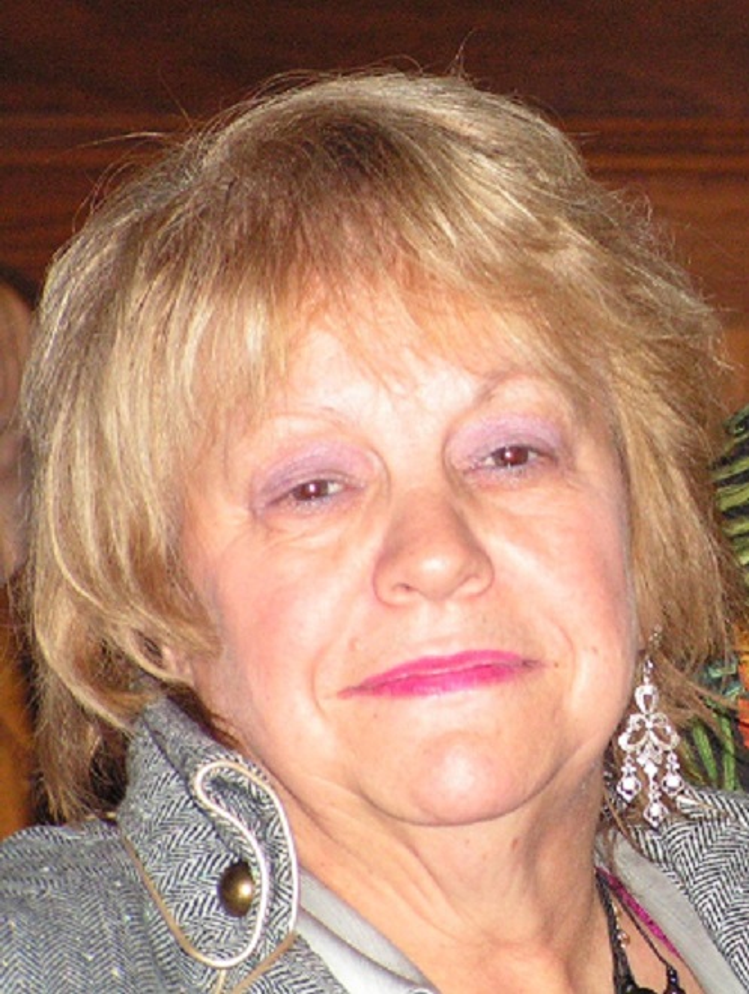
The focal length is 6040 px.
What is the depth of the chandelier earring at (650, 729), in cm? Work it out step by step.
Edge pixels: (651, 652), (651, 827)
Real size ~ 5.4 cm
Size in the image = 827 - 652 = 175 px
Distance = focal length * real size / size in the image = 6040 * 5.4 / 175 = 186.4 cm
